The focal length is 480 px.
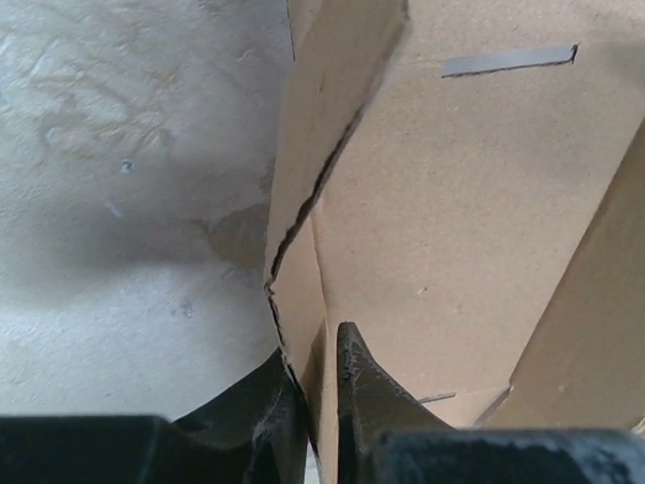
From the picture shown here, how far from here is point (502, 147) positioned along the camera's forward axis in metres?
0.160

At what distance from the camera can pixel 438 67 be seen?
0.462ft

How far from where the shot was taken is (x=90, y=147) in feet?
0.435

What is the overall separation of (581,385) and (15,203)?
21.0 centimetres

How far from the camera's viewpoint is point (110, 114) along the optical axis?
0.433 feet

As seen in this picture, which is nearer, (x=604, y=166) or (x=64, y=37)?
(x=64, y=37)

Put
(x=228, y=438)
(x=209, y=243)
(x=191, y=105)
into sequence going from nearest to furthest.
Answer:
1. (x=228, y=438)
2. (x=191, y=105)
3. (x=209, y=243)

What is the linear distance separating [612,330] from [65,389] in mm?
195

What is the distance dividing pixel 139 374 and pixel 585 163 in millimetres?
176

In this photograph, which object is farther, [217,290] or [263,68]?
[217,290]

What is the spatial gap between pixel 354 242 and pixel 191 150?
62 millimetres

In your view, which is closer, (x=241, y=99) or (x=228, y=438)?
(x=228, y=438)

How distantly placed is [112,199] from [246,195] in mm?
41

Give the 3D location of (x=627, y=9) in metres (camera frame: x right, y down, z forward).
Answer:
(0.095, -0.073, 0.144)

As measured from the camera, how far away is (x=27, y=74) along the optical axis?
11.9 centimetres

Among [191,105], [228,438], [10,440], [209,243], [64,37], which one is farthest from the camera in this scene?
[209,243]

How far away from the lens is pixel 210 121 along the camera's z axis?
0.484 feet

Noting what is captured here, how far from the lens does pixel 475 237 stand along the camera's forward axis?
17.7 centimetres

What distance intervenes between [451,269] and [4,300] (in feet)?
0.478

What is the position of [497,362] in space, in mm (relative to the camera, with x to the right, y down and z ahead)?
(84, 58, 224)

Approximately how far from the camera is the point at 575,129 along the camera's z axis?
162 mm

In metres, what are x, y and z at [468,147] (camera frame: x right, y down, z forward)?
(0.048, -0.031, 0.157)

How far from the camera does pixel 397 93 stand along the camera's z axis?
0.143 metres
